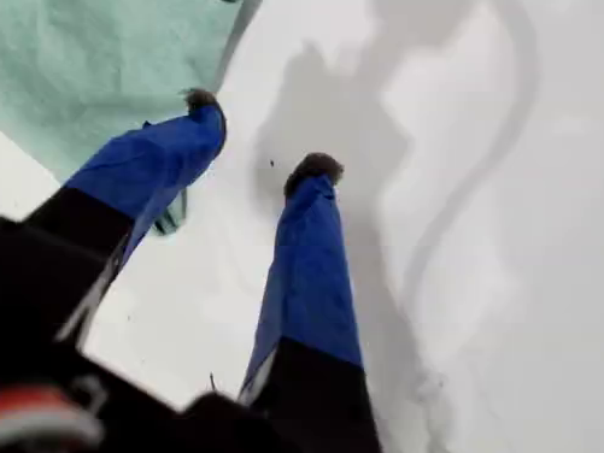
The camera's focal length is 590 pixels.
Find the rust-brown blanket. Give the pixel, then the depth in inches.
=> Rust-brown blanket not visible.
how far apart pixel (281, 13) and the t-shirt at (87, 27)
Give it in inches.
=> 4.3
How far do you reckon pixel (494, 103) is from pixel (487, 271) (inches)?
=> 3.3
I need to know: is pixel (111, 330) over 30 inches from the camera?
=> No.
